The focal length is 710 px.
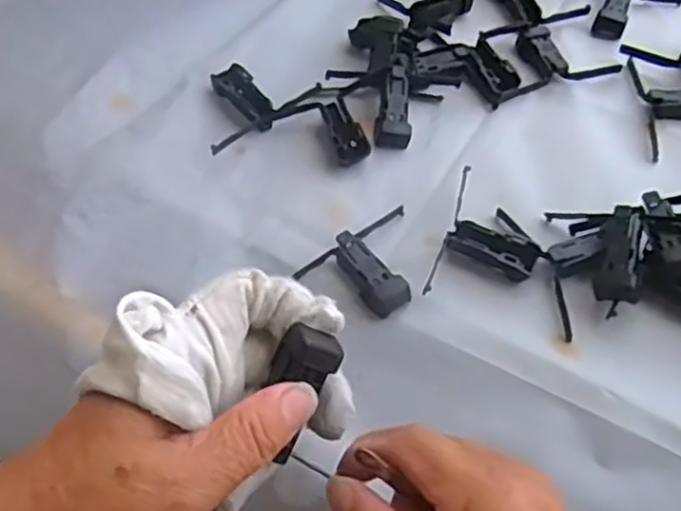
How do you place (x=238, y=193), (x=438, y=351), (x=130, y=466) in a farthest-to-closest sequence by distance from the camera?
1. (x=238, y=193)
2. (x=438, y=351)
3. (x=130, y=466)

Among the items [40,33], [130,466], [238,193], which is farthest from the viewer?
[40,33]

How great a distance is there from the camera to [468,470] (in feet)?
0.821

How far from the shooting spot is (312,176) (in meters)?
0.421

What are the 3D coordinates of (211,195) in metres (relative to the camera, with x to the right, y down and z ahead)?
(-0.074, -0.035, 0.407)

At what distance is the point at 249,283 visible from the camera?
0.863 ft

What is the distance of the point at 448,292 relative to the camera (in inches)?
15.03

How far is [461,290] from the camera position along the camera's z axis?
383 millimetres

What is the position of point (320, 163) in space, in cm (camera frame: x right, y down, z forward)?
(-1.2, -5.5, 42.5)

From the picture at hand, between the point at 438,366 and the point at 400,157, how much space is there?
0.444ft

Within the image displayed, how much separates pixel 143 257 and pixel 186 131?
9.1 centimetres

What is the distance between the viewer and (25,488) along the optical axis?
0.726ft

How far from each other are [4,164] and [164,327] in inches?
7.99

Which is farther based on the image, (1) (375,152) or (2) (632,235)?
(1) (375,152)

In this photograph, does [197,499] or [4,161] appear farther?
[4,161]

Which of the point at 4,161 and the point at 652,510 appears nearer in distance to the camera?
the point at 652,510

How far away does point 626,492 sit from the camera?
32.3cm

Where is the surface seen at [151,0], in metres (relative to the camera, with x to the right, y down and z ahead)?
(-0.134, -0.180, 0.491)

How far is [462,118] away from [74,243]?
0.797 feet

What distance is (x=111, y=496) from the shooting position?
8.56 inches

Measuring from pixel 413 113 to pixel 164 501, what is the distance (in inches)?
11.81

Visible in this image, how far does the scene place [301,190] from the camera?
16.37 inches

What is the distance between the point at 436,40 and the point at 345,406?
0.949 ft
